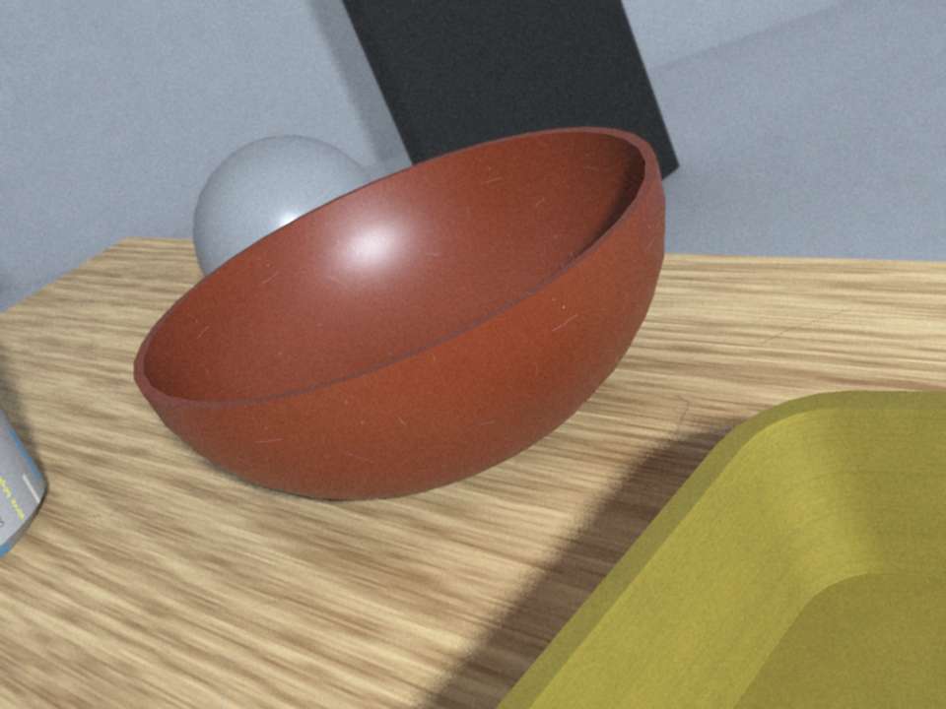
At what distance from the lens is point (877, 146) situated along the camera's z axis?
86.51 inches

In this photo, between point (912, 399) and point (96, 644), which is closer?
point (912, 399)

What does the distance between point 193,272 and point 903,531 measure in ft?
1.406

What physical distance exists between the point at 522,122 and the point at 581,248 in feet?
5.959

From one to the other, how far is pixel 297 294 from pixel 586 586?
16.8 cm

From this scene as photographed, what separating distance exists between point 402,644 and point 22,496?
0.586ft

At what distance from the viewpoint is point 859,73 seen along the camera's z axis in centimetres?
251.3

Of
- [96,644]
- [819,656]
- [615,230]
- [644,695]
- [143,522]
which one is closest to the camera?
[644,695]

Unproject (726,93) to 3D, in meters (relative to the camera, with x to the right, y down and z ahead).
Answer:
(0.461, -0.475, 2.696)

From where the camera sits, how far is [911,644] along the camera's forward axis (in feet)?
0.843

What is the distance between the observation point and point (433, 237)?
0.456m

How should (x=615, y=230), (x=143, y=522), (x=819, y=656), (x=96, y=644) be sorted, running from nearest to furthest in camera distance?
(x=819, y=656)
(x=615, y=230)
(x=96, y=644)
(x=143, y=522)

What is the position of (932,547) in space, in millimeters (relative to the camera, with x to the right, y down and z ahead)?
(82, 35, 267)

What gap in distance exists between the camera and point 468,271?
0.452 meters

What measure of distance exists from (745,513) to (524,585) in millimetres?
76

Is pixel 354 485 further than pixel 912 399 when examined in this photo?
Yes

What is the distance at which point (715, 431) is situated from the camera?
352mm

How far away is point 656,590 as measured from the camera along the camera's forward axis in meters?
0.244

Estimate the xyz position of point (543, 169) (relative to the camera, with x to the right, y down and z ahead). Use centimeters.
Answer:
(2.1, -5.4, 43.7)

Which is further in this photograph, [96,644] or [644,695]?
[96,644]

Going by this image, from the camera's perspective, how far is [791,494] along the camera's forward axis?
271mm

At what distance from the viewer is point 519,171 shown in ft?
1.450

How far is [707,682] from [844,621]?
3.2 cm
